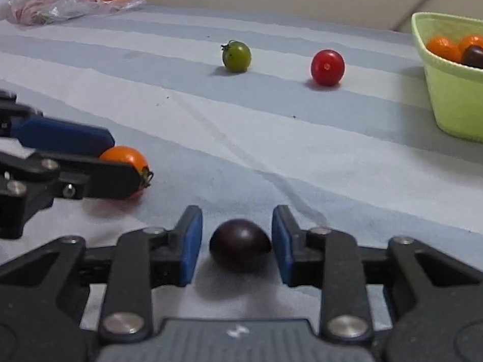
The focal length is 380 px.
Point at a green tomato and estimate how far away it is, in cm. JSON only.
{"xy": [237, 56], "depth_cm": 32.6}
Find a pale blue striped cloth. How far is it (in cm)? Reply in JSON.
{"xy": [359, 157], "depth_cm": 21.9}
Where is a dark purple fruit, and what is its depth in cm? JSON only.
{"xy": [239, 244], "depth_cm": 13.7}
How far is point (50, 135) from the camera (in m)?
0.179
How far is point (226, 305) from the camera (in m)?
0.143
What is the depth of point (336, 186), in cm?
19.8
